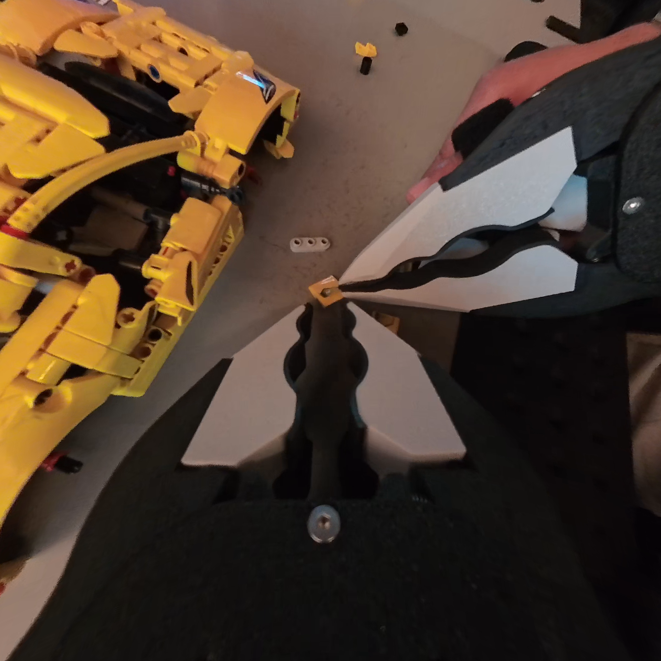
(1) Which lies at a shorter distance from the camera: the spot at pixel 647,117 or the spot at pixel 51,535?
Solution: the spot at pixel 647,117
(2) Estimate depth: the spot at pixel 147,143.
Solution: 0.099 m
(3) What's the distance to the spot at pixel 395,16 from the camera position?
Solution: 0.247 m
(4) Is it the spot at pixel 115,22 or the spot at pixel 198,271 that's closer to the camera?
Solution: the spot at pixel 198,271
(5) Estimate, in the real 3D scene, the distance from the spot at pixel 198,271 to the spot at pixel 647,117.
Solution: 0.154 m
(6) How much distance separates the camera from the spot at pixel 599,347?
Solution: 0.160 m
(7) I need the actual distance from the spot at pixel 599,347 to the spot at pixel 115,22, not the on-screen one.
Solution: 0.306 m
